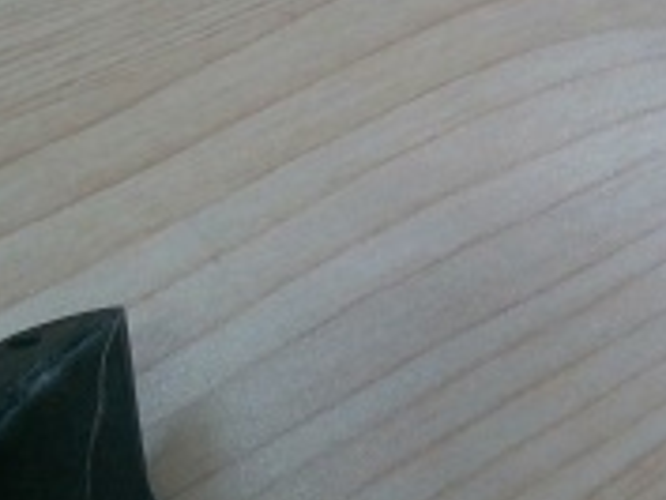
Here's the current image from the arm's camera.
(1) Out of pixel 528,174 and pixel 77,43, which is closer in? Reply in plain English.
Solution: pixel 528,174
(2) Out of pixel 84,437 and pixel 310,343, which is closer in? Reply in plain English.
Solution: pixel 84,437
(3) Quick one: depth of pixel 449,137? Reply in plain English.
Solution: I'd say 4.7 inches.
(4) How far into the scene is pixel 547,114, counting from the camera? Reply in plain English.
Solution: That's 4.7 inches.
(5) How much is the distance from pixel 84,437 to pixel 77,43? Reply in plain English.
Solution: About 3.1 inches apart.
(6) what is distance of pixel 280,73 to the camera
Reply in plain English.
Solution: Roughly 5.1 inches.
